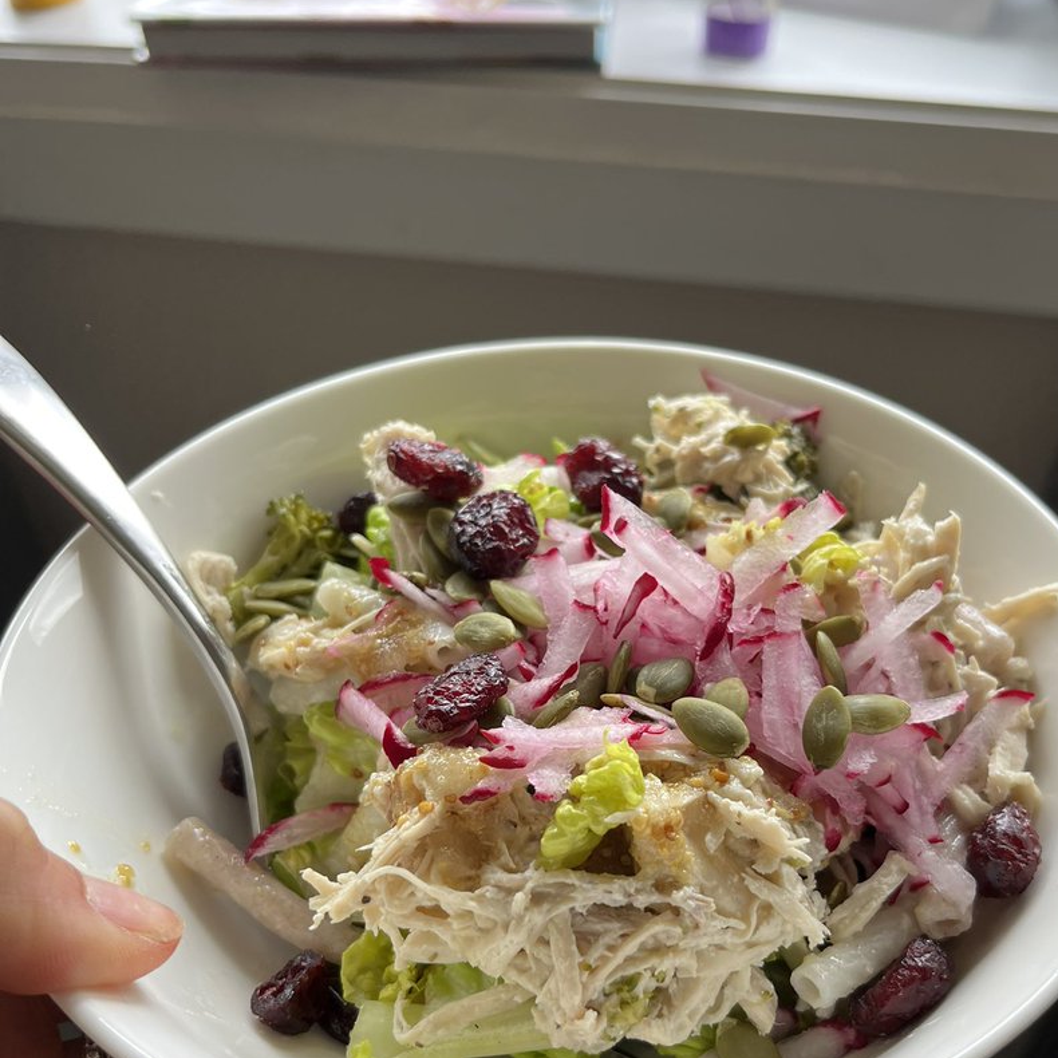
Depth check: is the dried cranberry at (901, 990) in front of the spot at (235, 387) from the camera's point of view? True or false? true
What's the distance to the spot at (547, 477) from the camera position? Close to 28.2 cm.
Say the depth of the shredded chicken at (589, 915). 22.1 cm from the camera.
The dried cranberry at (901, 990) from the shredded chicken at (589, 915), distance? Straight line: 4.8 cm.
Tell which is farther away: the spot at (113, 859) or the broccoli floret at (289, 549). The broccoli floret at (289, 549) lies farther out.
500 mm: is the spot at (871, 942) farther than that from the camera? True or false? false
